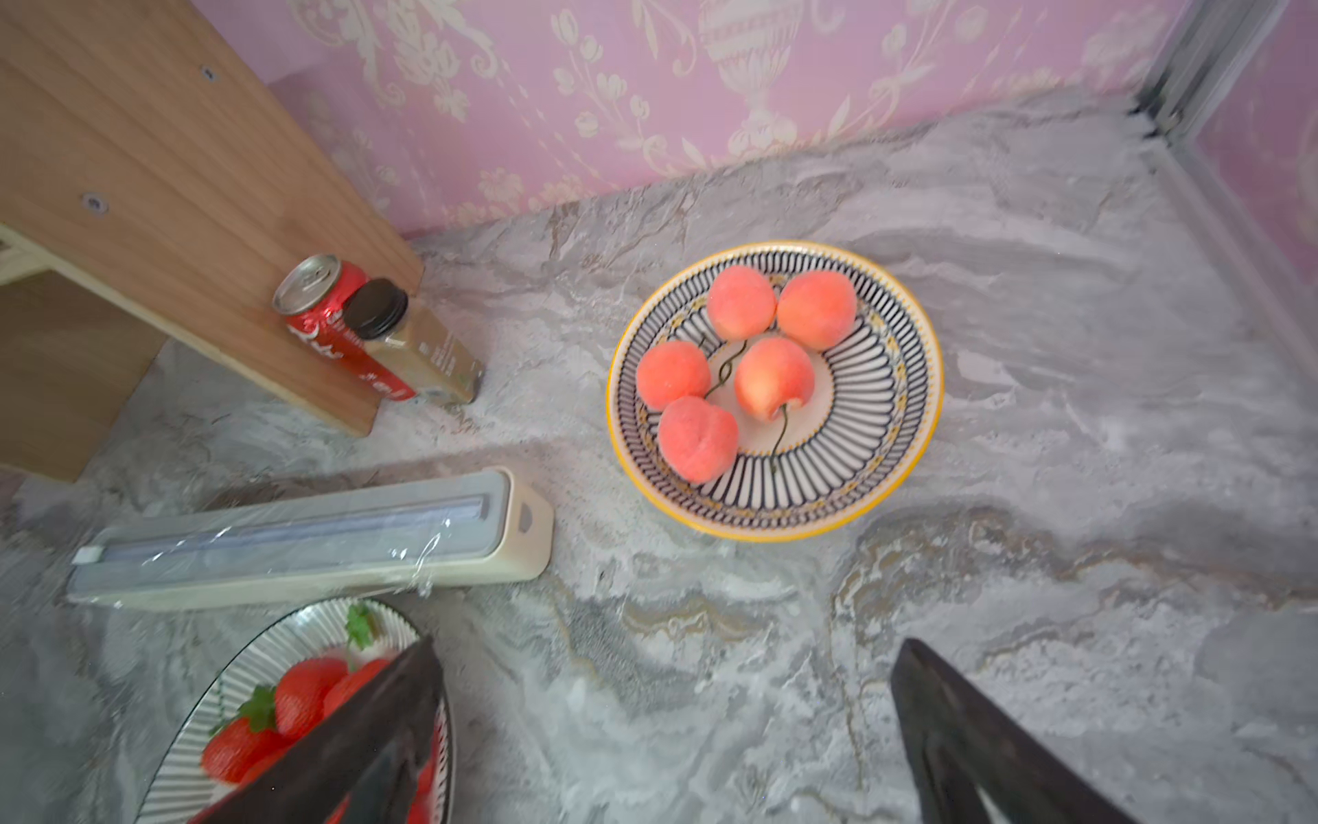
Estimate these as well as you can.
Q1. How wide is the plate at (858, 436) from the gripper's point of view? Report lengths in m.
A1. 0.207m.

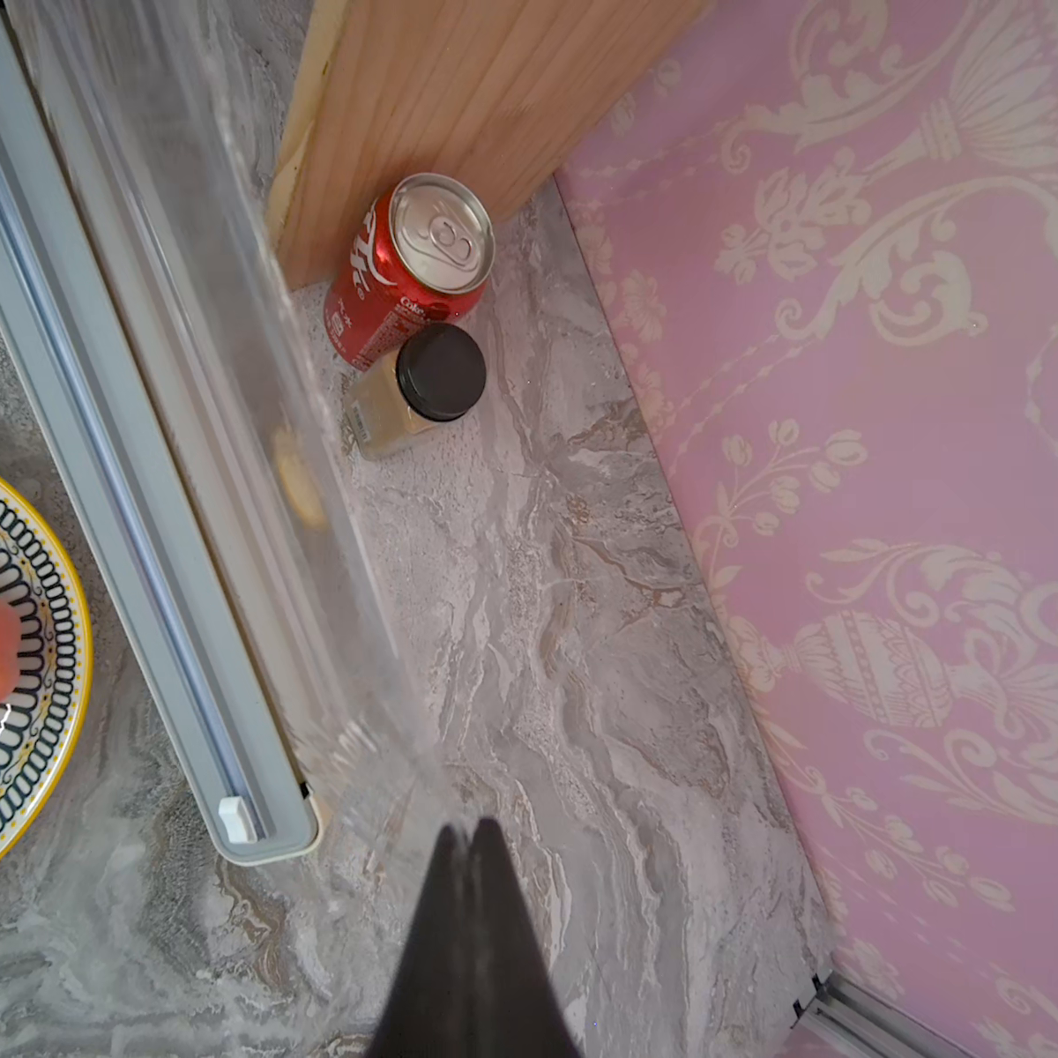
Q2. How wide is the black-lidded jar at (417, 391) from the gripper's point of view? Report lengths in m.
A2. 0.038m.

